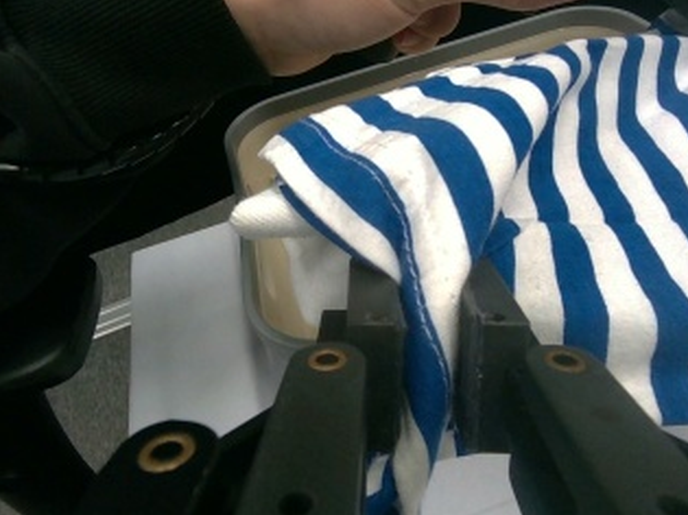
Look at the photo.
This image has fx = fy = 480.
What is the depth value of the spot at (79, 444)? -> 1057 mm
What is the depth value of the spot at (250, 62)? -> 172 mm
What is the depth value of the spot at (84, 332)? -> 256 mm
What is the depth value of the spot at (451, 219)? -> 94 mm
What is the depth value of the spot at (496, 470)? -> 218 mm
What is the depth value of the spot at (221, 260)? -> 348 mm
